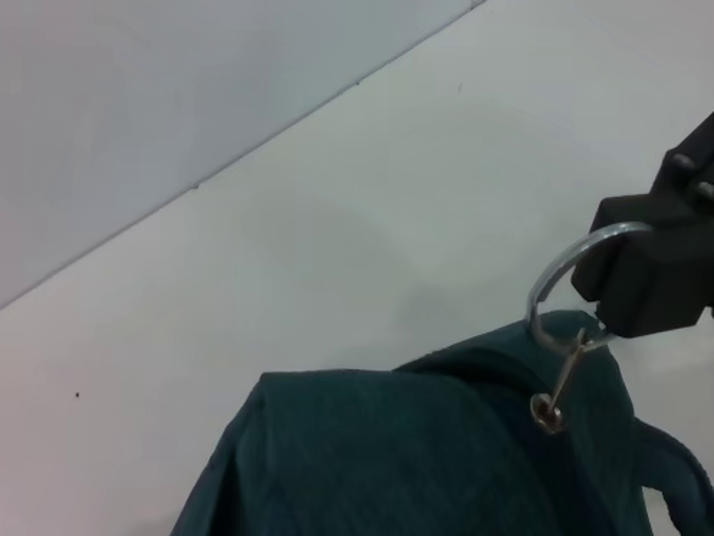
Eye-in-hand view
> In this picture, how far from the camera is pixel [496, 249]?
19 inches
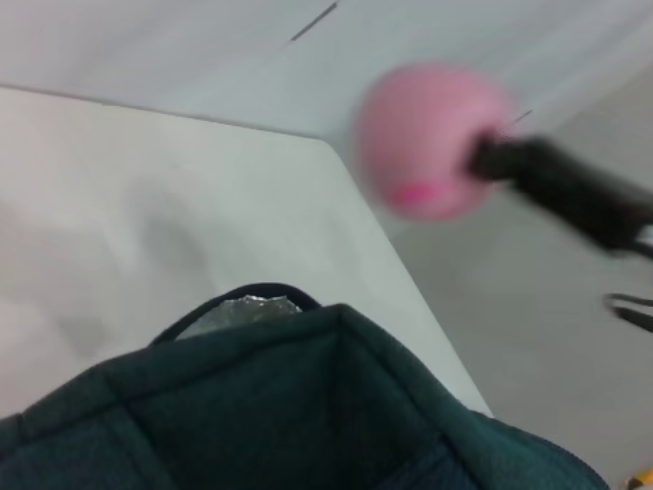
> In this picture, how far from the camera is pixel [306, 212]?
29 inches
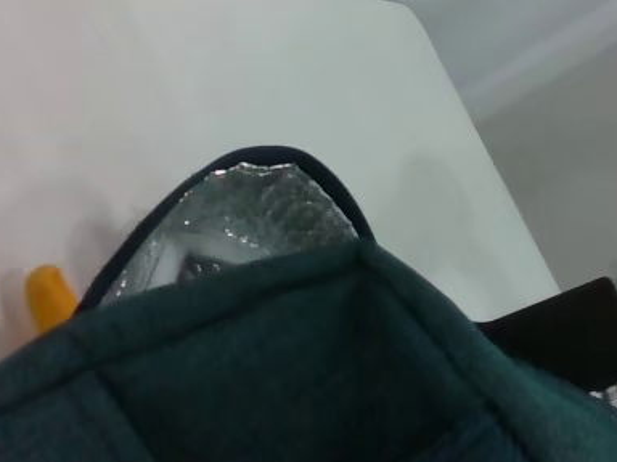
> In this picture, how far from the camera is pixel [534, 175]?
58 inches
